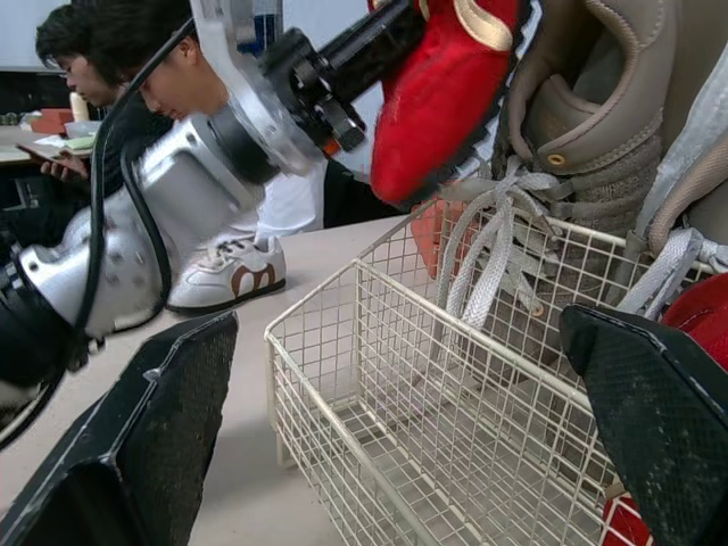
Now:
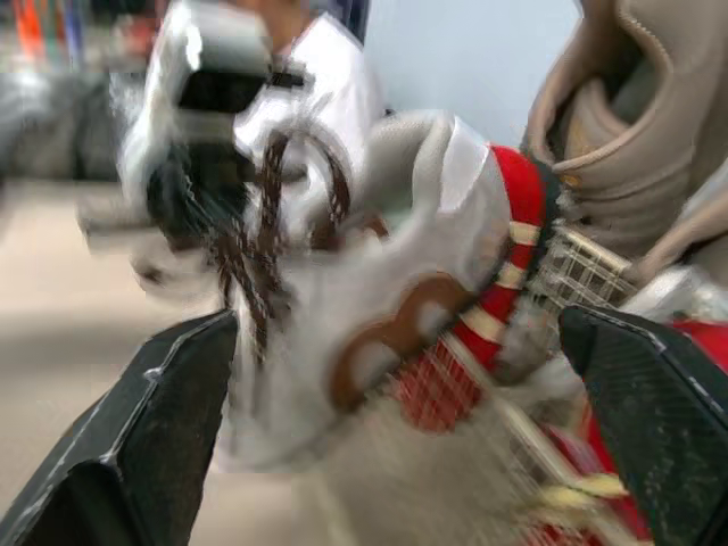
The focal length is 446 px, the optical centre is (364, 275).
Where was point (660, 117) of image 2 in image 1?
[628, 89]
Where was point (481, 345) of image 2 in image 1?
moved
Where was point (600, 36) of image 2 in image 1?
[553, 30]
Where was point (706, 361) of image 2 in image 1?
on the gripper
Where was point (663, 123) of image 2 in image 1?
[633, 93]
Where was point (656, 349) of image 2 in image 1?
on the gripper
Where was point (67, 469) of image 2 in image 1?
on the gripper
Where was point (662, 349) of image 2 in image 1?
on the gripper
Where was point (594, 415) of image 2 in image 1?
on the gripper
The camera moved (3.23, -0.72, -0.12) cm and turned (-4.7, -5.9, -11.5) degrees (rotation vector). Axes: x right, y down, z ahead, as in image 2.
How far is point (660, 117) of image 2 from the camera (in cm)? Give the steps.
Same point in image 1: (628, 89)
Lens distortion: small
Corrected for the turn = (628, 89) rotated by (4.7, 5.9, 11.5) degrees = (746, 97)
Disparity in x = 746 − 660 = 86 px
Pixels from centre = 746 − 364 = 382 px
Depth = (focal length × move right − pixels from centre × move ahead) ÷ disparity = (446 × 3.23 − 382 × (-0.12)) ÷ 86 = (1440.58 − (-45.84)) ÷ 86 = 1486.42 ÷ 86 = 17.3 cm
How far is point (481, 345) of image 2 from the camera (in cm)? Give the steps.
Same point in image 1: it moved, so can't triangulate
Depth ≈ 21.7 cm
